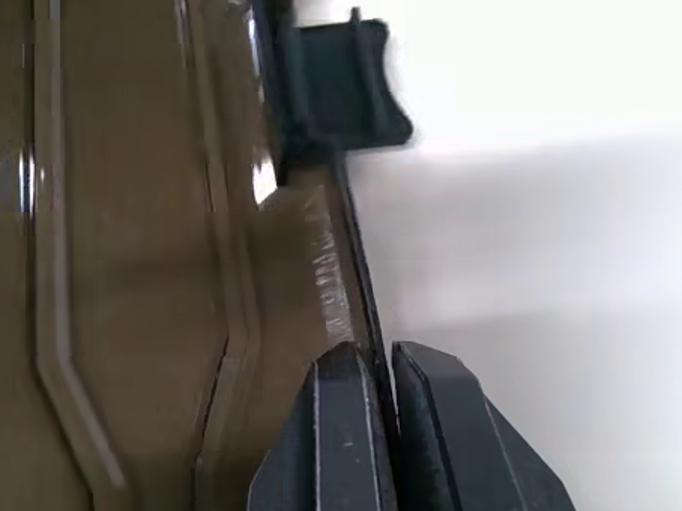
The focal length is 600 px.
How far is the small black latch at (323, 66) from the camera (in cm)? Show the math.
Physical span ≈ 2.5 cm
Edges: (261, 77), (383, 56)
Span in pixels = √((383 − 261)² + (77 − 56)²) = 124 px
Depth = focal length × physical span ÷ span in pixels = 600 × 2.5 ÷ 124 = 12.1 cm
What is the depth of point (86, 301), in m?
0.109
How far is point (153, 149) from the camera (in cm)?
12.1
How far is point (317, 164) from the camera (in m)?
0.117
